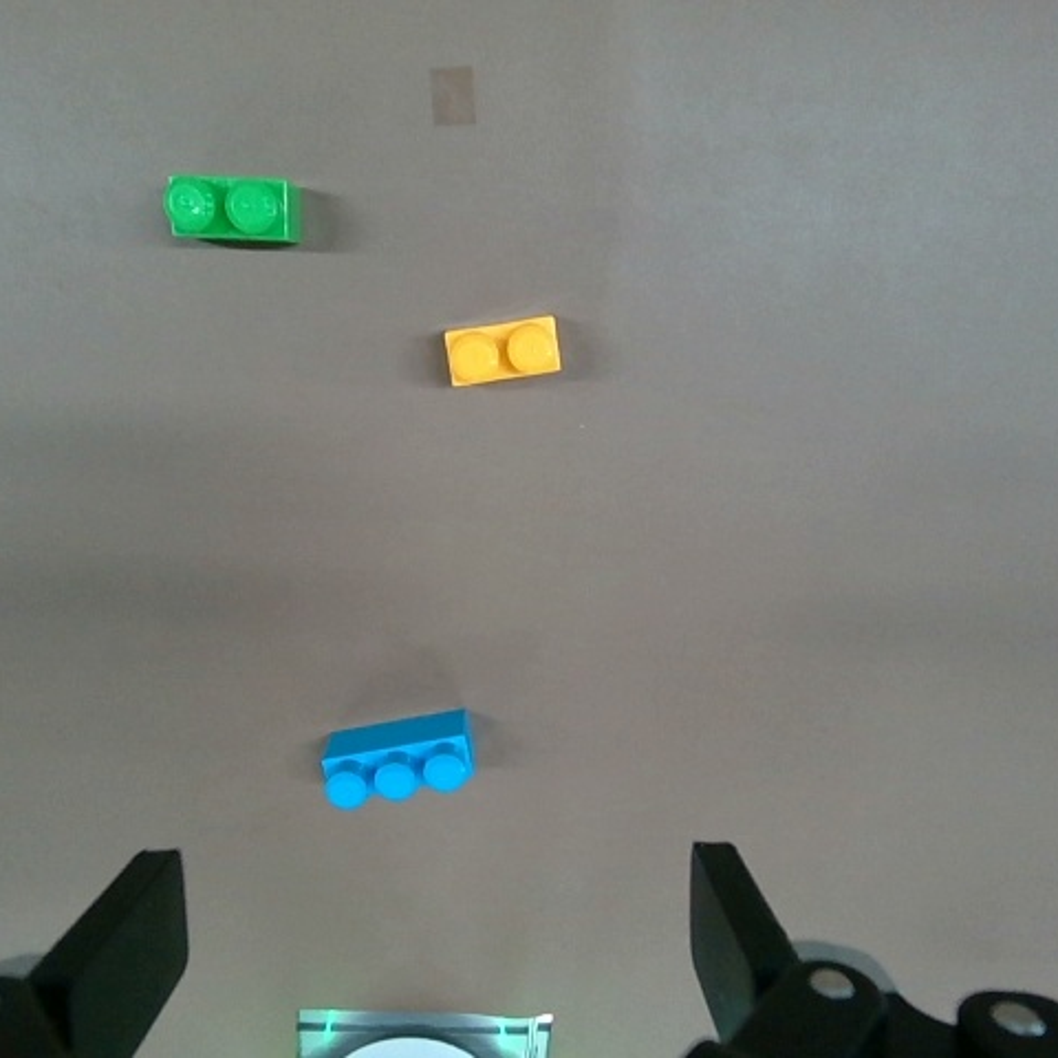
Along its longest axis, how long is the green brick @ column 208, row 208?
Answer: 0.068 m
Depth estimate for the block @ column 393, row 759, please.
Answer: 0.542 m
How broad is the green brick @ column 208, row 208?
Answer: 0.033 m
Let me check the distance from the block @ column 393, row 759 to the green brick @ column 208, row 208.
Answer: 0.338 m
